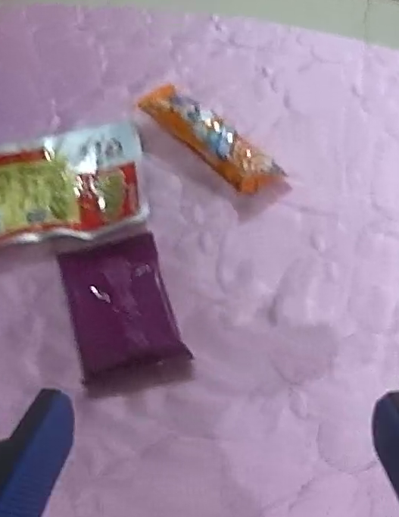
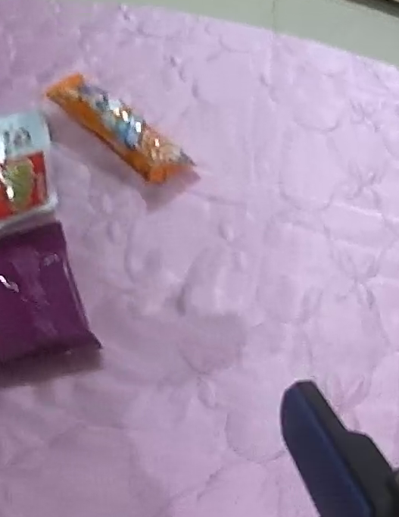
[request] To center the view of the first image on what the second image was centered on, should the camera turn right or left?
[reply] Right.
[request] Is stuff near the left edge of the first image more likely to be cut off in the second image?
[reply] Yes.
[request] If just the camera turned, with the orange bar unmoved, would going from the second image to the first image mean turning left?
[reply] Yes.
